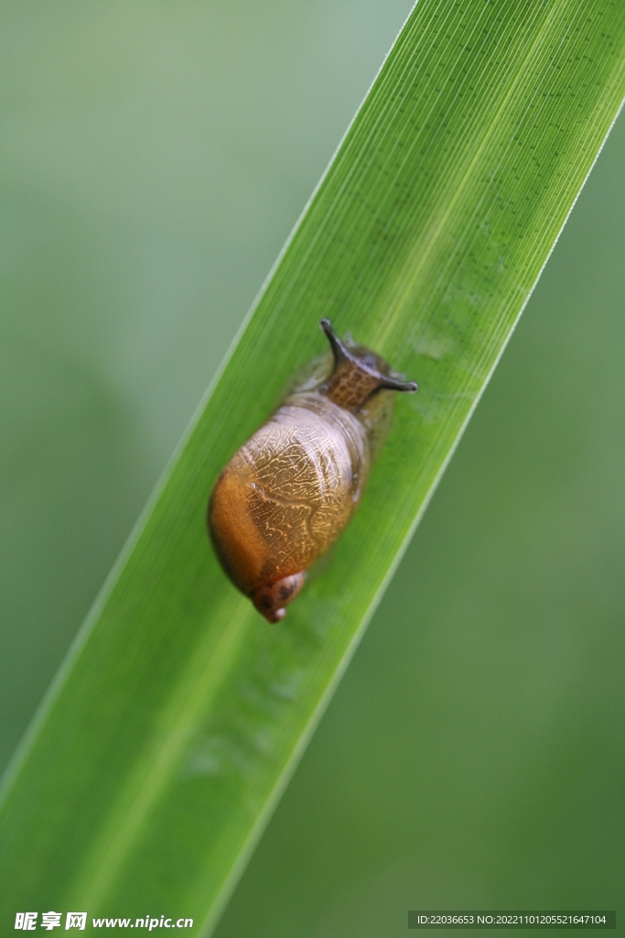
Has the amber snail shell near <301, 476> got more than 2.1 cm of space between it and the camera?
yep
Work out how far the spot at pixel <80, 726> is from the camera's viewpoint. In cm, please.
~4.2 cm
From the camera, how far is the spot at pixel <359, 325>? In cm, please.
~4.3 cm
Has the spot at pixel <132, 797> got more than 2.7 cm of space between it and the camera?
yep
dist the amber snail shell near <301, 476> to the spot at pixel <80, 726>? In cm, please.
~1.7 cm
